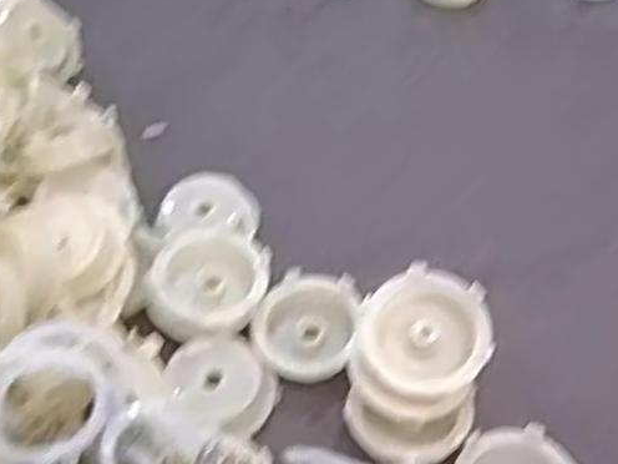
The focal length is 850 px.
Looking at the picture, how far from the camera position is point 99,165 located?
0.45 meters

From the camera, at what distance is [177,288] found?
41.1 centimetres

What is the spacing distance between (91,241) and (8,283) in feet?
0.15

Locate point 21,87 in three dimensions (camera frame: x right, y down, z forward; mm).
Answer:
(-153, -77, 462)

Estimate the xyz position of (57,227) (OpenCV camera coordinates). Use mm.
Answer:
(-116, -2, 399)

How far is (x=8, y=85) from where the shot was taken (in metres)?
0.45

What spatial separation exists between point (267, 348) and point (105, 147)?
0.14 meters

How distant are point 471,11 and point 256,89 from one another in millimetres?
167

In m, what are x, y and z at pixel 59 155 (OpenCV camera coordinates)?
(-0.125, -0.038, 0.433)

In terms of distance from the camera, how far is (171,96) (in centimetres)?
64.8

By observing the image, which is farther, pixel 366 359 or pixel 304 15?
pixel 304 15

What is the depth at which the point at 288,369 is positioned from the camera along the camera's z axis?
1.298 feet

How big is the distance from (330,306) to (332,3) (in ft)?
0.89

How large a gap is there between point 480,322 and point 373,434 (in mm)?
66

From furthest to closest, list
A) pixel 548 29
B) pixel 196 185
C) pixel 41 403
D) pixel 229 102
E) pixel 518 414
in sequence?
pixel 229 102, pixel 548 29, pixel 196 185, pixel 518 414, pixel 41 403

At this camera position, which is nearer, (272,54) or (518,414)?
(518,414)

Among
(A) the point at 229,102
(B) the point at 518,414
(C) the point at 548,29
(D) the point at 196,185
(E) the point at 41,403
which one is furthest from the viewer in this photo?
(A) the point at 229,102

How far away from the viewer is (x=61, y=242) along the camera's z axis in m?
0.40

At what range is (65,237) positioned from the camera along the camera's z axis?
1.311 feet

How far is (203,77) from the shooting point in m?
0.64

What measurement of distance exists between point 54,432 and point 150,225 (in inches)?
5.76

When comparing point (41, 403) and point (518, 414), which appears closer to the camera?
point (41, 403)

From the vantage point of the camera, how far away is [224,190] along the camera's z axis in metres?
0.46
